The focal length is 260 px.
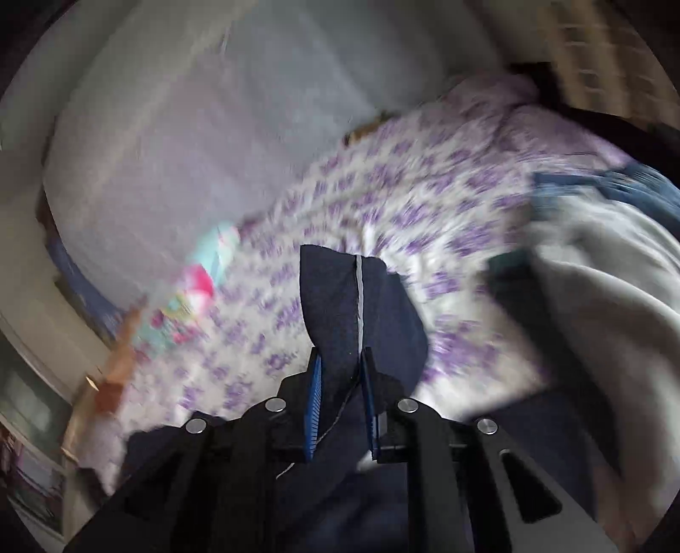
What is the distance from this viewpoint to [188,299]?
2.009 ft

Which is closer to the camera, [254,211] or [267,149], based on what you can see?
[267,149]

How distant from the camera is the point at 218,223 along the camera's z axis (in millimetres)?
851

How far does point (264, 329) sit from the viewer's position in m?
0.44

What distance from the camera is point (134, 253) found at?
89.6cm

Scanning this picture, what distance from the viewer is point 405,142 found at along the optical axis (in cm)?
54.3

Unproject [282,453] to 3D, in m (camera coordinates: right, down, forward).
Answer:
(-0.017, 0.050, 0.065)

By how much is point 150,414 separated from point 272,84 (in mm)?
916

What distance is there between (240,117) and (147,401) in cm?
84.6

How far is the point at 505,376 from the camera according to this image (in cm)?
17.9

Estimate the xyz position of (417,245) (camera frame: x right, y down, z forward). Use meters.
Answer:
(0.112, -0.060, 0.367)

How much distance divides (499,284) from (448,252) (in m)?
0.10

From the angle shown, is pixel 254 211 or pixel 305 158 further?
pixel 254 211

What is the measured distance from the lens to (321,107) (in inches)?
22.49

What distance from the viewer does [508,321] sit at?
0.21 m

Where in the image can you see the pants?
(335, 293)

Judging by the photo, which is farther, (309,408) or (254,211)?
(254,211)

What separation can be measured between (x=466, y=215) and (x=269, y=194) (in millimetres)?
639
